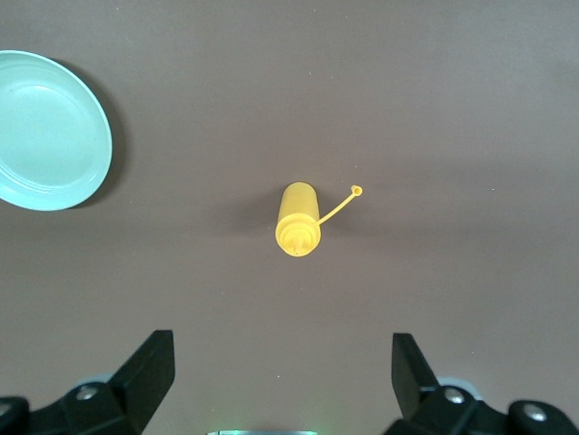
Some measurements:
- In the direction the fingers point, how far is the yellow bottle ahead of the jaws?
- 21.7 cm.
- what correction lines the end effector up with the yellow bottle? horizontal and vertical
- Right 0.1 cm and up 0.8 cm.
